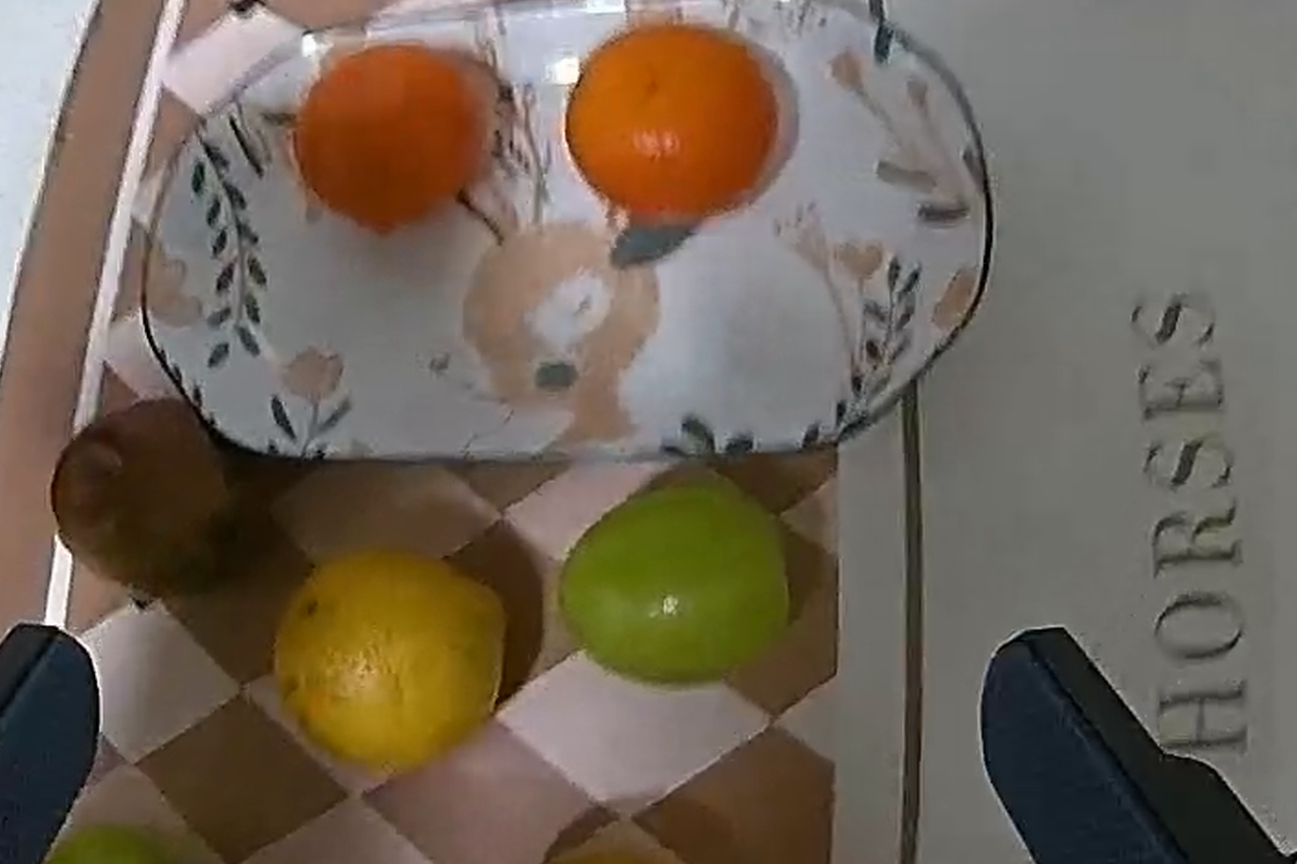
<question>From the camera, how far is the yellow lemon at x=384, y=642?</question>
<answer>28.2 centimeters.</answer>
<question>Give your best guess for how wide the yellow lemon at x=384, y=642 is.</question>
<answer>6.0 centimeters.</answer>
